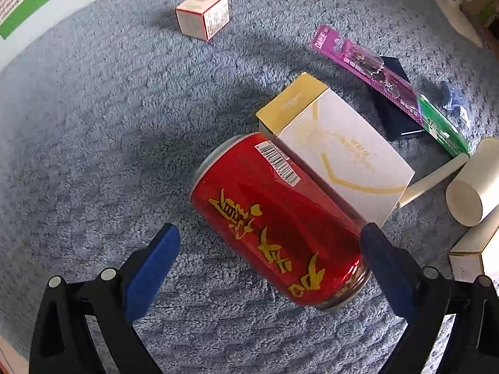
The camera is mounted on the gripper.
Width across the red drink can, please.
Roughly 0.053 meters.
Camera-to-small red-edged box range?
Roughly 0.163 meters.
Please compute the straight-line distance between the small red-edged box near [201, 15] and the red drink can near [266, 208].
Roughly 0.181 meters.
